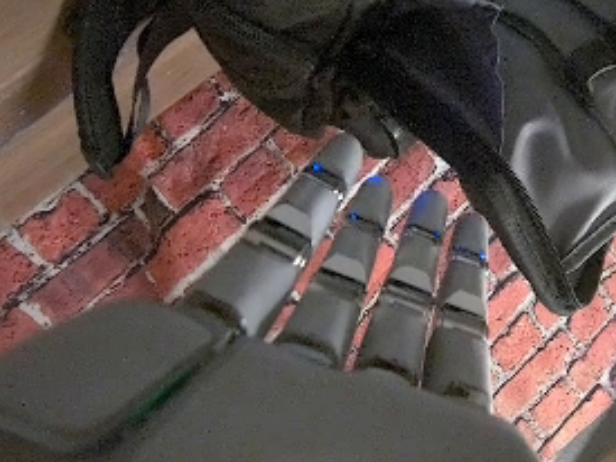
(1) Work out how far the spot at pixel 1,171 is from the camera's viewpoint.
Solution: 23.4 inches
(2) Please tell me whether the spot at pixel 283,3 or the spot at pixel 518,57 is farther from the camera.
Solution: The spot at pixel 518,57
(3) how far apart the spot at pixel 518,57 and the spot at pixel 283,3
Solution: 5.0 inches
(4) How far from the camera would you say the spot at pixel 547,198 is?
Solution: 9.6 inches
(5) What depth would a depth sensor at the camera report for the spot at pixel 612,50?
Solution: 9.8 inches
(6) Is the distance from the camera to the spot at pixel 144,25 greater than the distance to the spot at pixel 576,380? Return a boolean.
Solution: False
